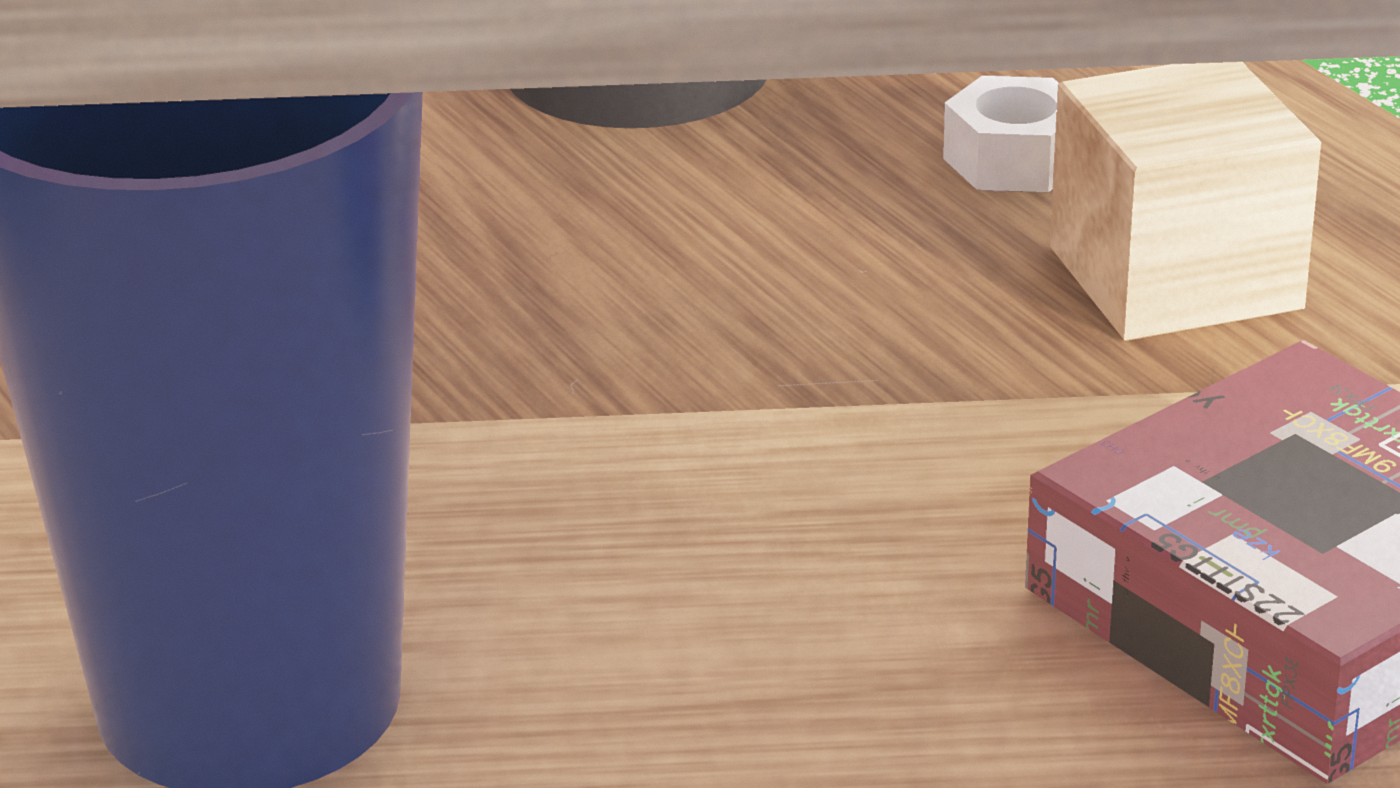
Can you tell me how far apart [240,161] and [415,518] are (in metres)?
0.09

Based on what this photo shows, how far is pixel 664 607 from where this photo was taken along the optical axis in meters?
0.54

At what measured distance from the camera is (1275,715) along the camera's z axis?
502mm

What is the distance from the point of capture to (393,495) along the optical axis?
1.604ft

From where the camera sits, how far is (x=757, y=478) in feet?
1.87

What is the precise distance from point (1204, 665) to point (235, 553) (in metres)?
0.15

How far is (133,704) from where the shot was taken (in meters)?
0.49

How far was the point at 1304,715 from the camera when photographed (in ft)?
1.63

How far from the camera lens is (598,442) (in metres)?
0.58

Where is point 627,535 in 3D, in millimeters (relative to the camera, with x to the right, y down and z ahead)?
(-12, 24, 557)

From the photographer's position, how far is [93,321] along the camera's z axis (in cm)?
44.8

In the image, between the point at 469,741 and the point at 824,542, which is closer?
the point at 469,741

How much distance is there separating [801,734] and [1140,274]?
15.5 centimetres

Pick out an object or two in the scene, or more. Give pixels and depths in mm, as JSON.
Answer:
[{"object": "box", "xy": [1245, 552], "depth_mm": 510}, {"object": "cup", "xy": [220, 415], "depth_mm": 457}]

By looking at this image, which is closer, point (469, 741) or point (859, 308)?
point (469, 741)

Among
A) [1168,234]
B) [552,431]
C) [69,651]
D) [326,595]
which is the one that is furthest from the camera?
[1168,234]

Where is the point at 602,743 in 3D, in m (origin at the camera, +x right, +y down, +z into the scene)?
(-0.015, 0.054, 0.510)

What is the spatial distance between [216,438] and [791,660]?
0.369ft
